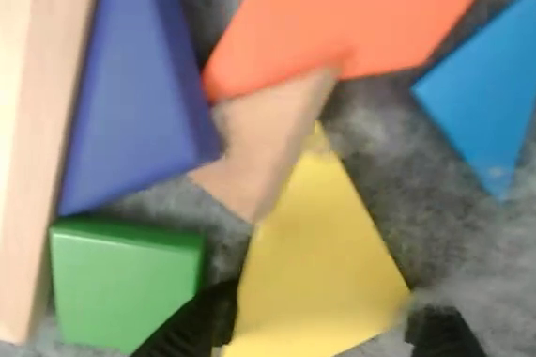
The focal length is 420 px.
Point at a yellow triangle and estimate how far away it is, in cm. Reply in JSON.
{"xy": [314, 272], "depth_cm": 10.8}
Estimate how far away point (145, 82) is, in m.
0.08
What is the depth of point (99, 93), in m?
0.09
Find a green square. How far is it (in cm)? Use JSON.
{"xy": [123, 283], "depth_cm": 10.8}
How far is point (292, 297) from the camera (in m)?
0.11
